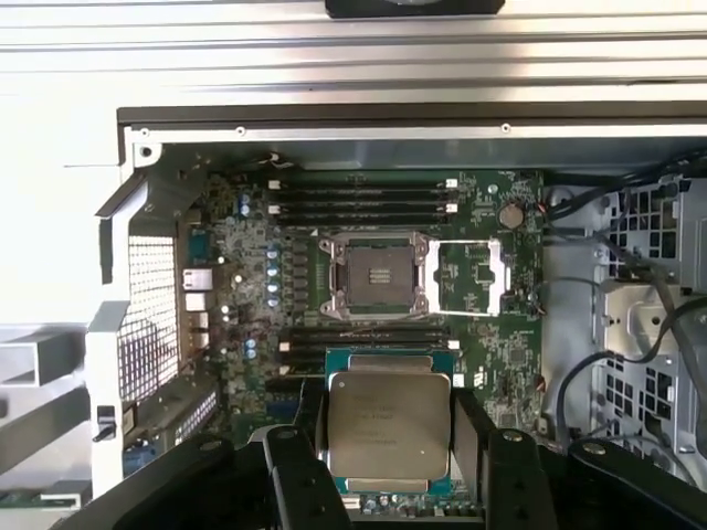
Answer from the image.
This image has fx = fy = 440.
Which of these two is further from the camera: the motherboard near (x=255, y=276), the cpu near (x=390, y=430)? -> motherboard
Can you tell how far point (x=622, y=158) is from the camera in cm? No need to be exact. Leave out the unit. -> 34
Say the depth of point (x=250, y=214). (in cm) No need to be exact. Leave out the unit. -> 38
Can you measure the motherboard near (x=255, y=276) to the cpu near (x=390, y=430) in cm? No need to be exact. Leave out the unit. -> 25
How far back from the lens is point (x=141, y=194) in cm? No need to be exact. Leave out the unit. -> 24
